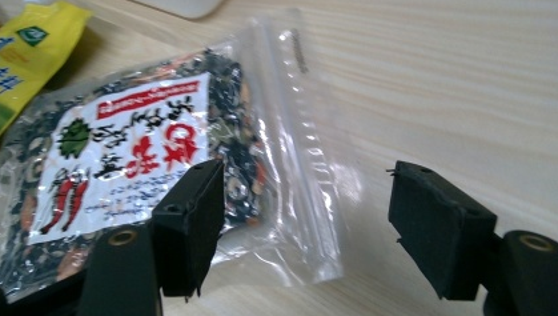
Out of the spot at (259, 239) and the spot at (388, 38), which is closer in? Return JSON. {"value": "spot at (259, 239)"}
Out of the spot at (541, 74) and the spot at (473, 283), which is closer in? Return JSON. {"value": "spot at (473, 283)"}
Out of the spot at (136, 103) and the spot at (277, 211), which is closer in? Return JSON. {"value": "spot at (277, 211)"}
